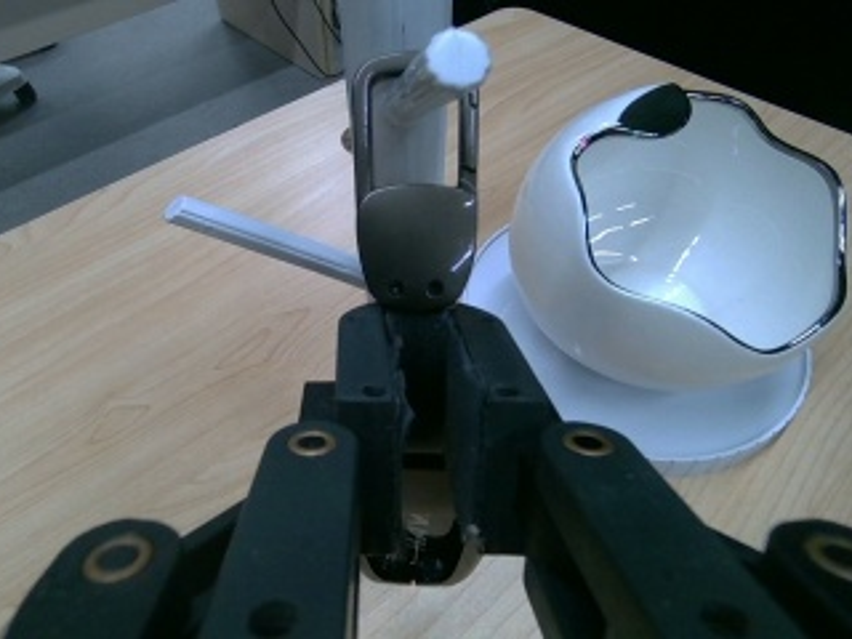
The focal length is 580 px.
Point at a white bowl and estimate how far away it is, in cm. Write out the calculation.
Location: (712, 254)
Edges: (589, 368), (765, 130)
Span in the image = sqrt((765 - 589)^2 + (368 - 130)^2) = 296 px
Physical span: about 13.6 cm
Distance = focal length * physical span / span in the image = 580 * 13.6 / 296 = 26.6 cm
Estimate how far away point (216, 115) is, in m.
1.578
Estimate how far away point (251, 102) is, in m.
1.609
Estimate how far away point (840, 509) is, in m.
0.242
